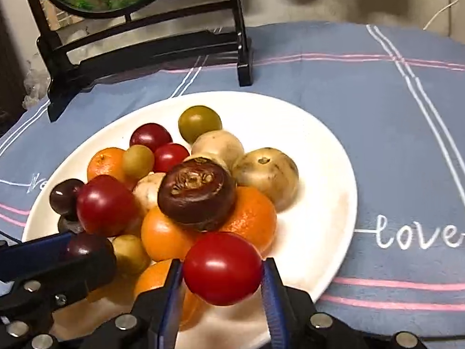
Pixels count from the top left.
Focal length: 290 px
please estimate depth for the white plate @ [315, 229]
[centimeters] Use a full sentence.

Seen from the camera, the white plate @ [315, 229] lies at a depth of 17.2 cm.

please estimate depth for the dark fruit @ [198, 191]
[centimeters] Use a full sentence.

Seen from the camera, the dark fruit @ [198, 191] lies at a depth of 14.6 cm.

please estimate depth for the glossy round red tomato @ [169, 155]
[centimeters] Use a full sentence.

Seen from the camera, the glossy round red tomato @ [169, 155] lies at a depth of 21.9 cm.

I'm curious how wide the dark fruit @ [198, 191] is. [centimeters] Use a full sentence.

A gripper closing on the dark fruit @ [198, 191] needs an opening of about 4.0 cm.

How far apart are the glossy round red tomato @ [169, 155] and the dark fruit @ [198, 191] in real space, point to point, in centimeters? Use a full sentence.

Measured point to point, the glossy round red tomato @ [169, 155] and the dark fruit @ [198, 191] are 8.3 cm apart.

